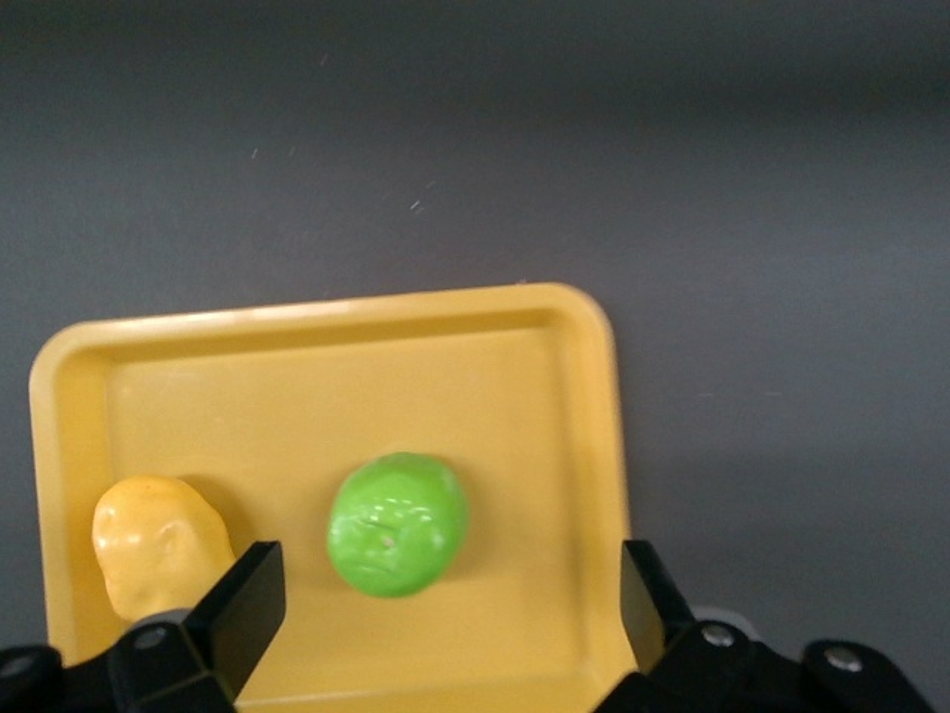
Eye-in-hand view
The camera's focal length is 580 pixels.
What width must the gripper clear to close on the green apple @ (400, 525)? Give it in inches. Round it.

Around 3 inches, I'd say.

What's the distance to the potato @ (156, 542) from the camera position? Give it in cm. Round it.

Somewhere near 30 centimeters.

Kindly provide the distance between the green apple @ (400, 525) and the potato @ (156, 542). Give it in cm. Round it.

About 13 centimeters apart.

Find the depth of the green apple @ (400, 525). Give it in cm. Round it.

Maybe 28 centimeters.

